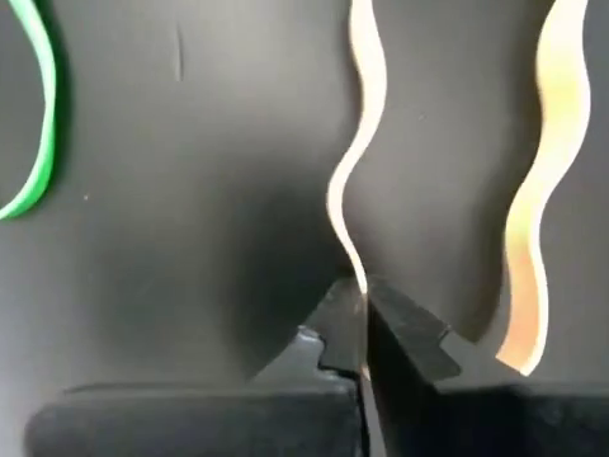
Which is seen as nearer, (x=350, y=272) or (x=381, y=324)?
(x=381, y=324)

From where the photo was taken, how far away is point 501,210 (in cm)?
11.1

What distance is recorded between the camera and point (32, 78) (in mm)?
98

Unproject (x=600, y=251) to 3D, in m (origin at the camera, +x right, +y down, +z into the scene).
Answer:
(0.085, 0.007, 0.114)

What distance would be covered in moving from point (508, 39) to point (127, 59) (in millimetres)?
97

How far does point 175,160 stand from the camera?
0.336 feet

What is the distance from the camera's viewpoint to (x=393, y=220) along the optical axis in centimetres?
10.8

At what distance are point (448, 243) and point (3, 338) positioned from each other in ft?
0.38

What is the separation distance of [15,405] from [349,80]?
0.388 feet

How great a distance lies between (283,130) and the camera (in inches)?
4.09

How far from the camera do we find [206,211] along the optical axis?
104 millimetres

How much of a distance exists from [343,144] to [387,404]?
0.203ft

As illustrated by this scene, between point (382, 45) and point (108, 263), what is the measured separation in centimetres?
8.8

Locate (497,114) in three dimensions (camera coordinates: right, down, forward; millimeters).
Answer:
(52, -30, 108)

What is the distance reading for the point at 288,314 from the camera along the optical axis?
0.11 meters

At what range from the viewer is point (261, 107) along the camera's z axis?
0.10 metres

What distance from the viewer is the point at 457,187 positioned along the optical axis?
10.9cm

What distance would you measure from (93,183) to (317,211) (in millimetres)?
56

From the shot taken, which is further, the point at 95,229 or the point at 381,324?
the point at 95,229

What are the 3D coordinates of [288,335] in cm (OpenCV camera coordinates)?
(-0.4, 2.8, 10.9)
